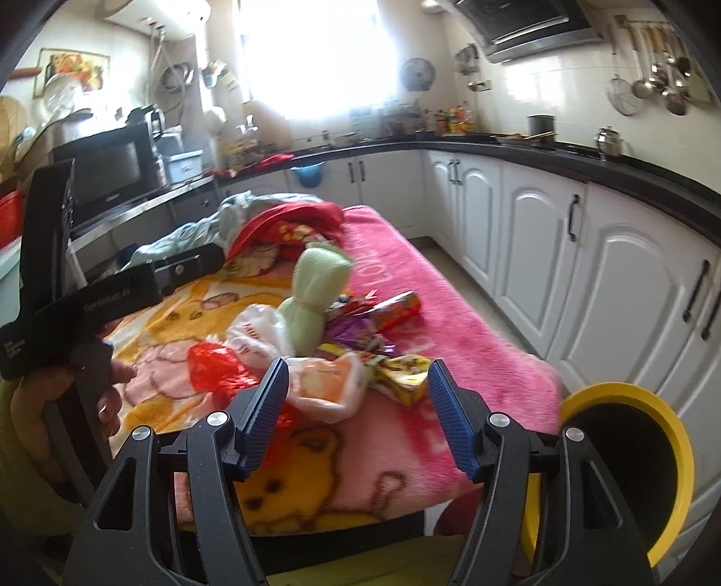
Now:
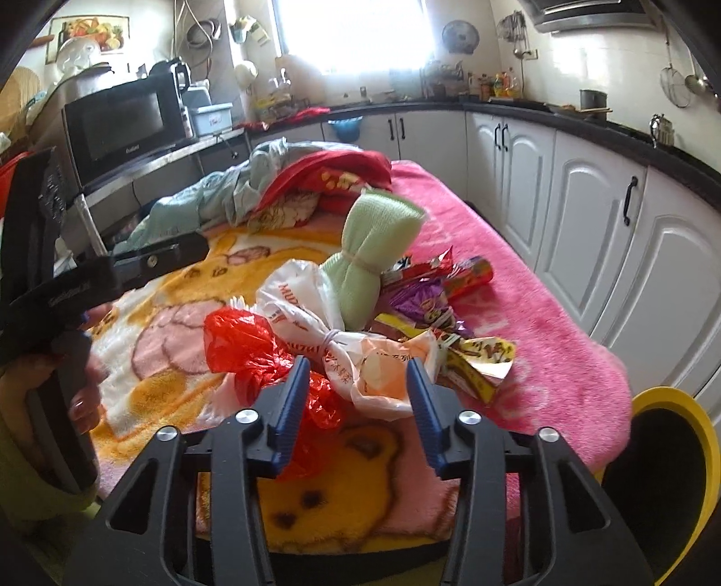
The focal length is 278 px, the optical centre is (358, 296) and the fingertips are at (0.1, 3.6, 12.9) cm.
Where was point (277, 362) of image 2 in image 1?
[242, 380]
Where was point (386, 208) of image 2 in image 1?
[324, 259]
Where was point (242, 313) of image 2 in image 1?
[215, 345]
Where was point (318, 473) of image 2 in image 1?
[277, 465]
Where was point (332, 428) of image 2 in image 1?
[283, 428]
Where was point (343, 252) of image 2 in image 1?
[293, 296]
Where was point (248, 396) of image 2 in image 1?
[221, 406]
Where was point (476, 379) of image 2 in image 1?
[395, 388]
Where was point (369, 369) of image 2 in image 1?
[311, 383]
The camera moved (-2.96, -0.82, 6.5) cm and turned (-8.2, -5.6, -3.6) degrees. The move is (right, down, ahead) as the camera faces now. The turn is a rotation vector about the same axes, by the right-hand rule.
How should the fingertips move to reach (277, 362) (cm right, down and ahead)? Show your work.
In image 1: (242, 380)
Lens distortion: too large to triangulate
Depth ≈ 18.0 cm
Right of the camera ≈ -5.5 cm
Down from the camera ≈ 4.5 cm
Offset = (right, down, depth) - fingertips = (-5.5, 4.5, 18.0) - (0.1, 3.6, 12.9) = (-5.6, 0.9, 5.1) cm
Between the fingers? no
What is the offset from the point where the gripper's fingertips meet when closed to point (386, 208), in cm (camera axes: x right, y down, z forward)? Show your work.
In image 1: (324, 259)
Lens distortion: small
Corrected for the turn = (324, 259) rotated by (8.2, 5.6, 3.6) degrees = (354, 217)
Disparity in x = 354 - 386 = -32 px
Pixels from centre = 354 - 358 = -4 px
Depth = (focal length × move right - pixels from centre × move ahead) / disparity = (278 × (-2.96) - (-4) × 6.5) / (-32) = (-822.88 - (-26)) / (-32) = -796.88 / (-32) = 24.9 cm
Right of the camera ≈ 2.6 cm
Down from the camera ≈ -8.2 cm
Offset = (right, down, depth) - fingertips = (2.6, -8.2, 24.9) - (0.1, 3.6, 12.9) = (2.5, -11.8, 12.0) cm
Between the fingers? no
